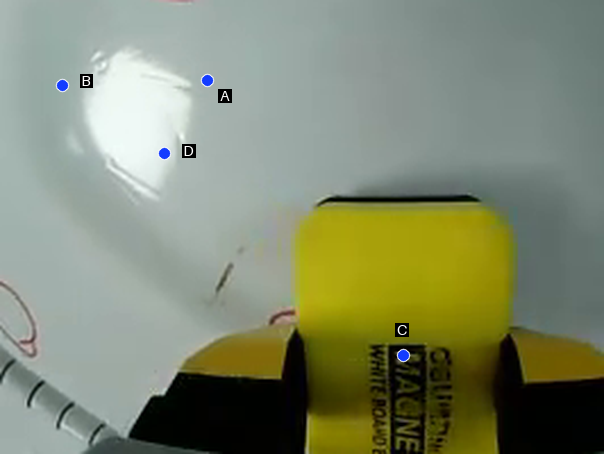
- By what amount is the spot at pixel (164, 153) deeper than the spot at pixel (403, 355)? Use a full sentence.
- The depth gap between the spot at pixel (403, 355) and the farther spot at pixel (164, 153) is 4.8 cm.
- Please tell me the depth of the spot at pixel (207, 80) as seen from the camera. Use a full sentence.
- From the viewpoint of this photo, the spot at pixel (207, 80) is 14.1 cm away.
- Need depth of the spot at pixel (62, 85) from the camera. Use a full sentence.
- The distance between the lens and the spot at pixel (62, 85) is 15.2 cm.
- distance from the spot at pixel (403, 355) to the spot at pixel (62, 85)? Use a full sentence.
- The straight-line distance between the spot at pixel (403, 355) and the spot at pixel (62, 85) is 14.1 cm.
